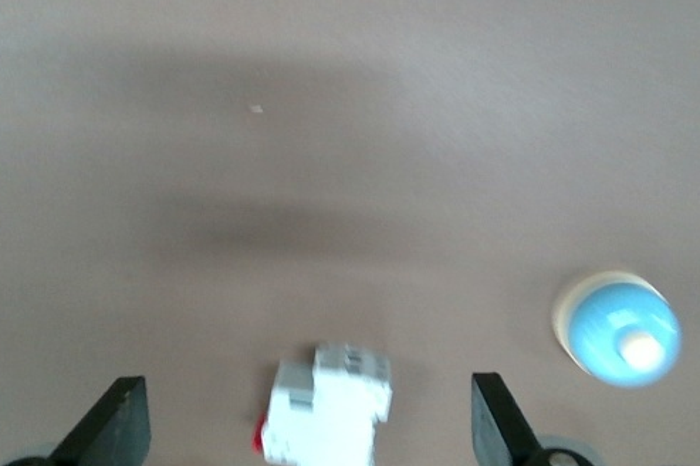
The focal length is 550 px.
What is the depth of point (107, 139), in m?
0.33
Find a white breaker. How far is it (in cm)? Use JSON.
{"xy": [328, 405], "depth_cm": 31.1}
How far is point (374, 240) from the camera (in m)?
0.33
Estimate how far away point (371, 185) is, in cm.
32.5
